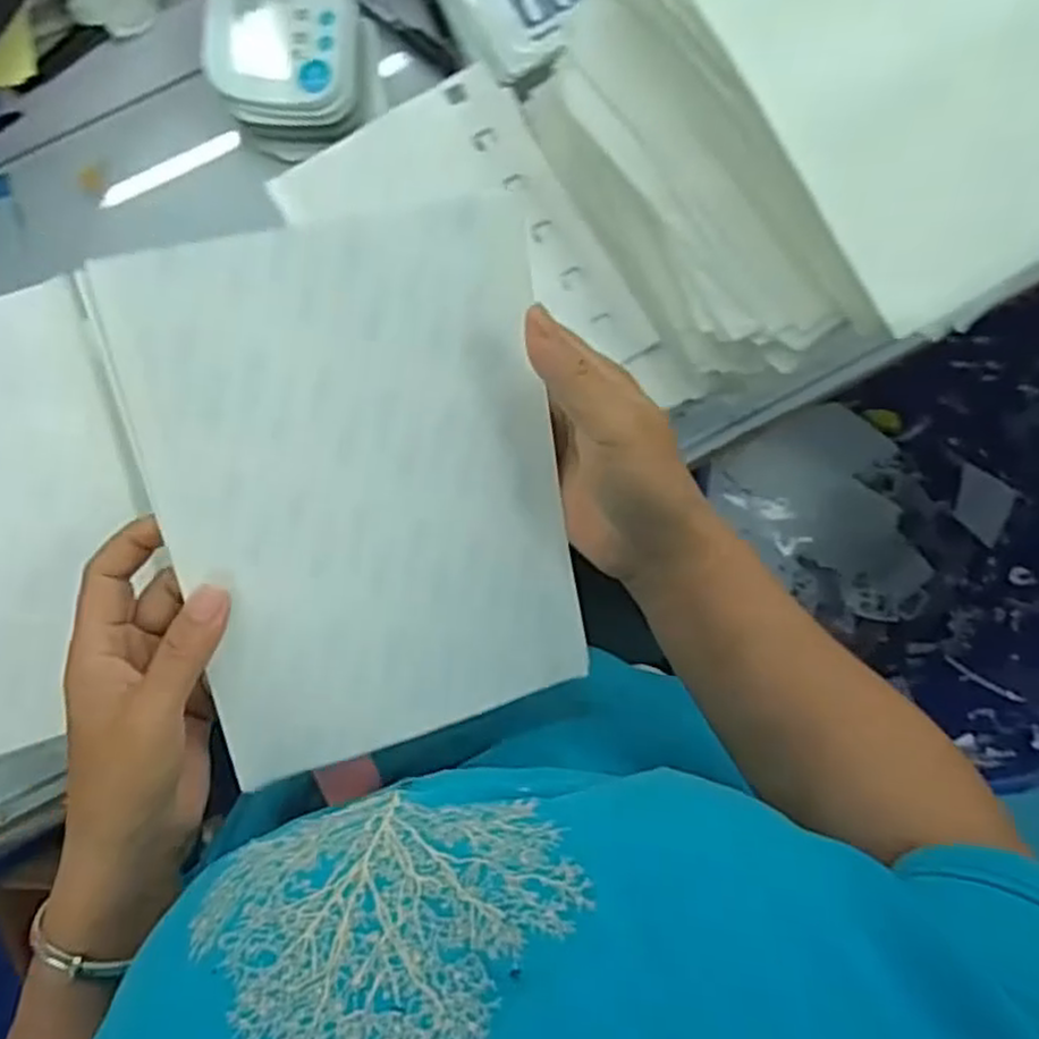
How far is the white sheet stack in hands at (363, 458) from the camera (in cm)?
34.6
